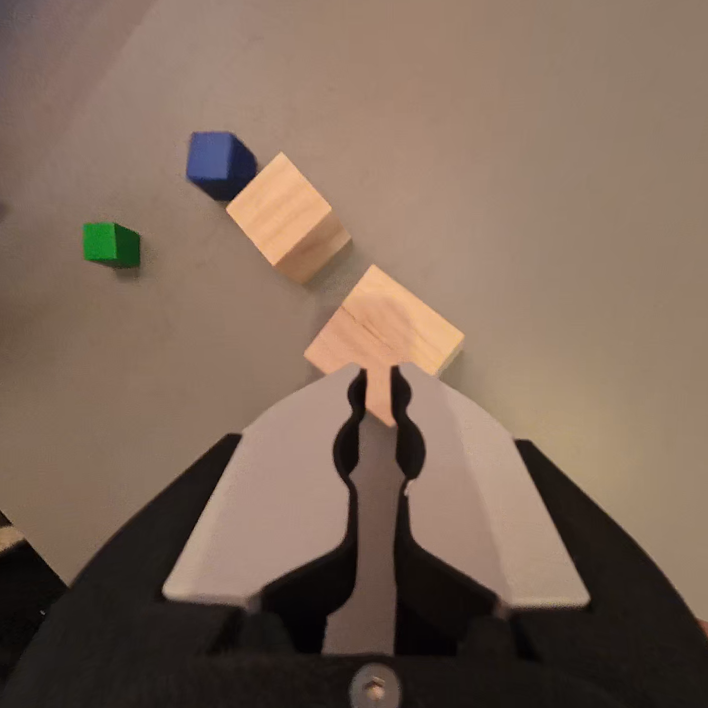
- Who is nearer to the camera, pixel column 554, row 391 or pixel column 163, row 478?
- pixel column 554, row 391
- Tell me how far into the scene pixel column 32, row 466 sits, measured from the camera.
- about 28 cm
- Which of pixel column 654, row 55 and pixel column 419, row 430 is at the greater distance from the camera?
- pixel column 654, row 55
- Is pixel column 180, row 423 set back farther from the camera than pixel column 633, row 364?
- yes
- how far pixel column 633, row 364 from pixel column 419, row 430
- about 17 cm
